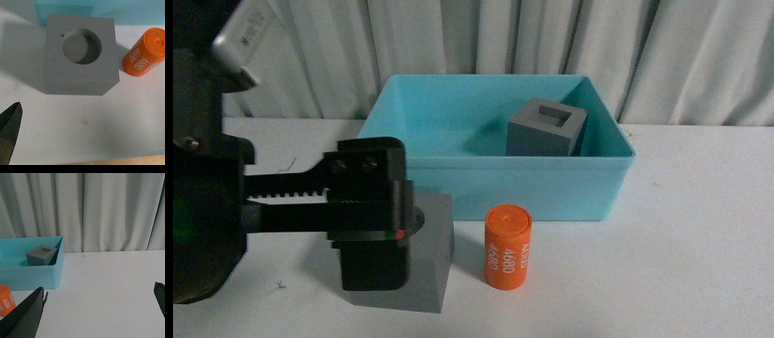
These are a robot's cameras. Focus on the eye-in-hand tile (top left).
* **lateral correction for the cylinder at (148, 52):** Right.
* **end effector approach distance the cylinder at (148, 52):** 5.2 in.
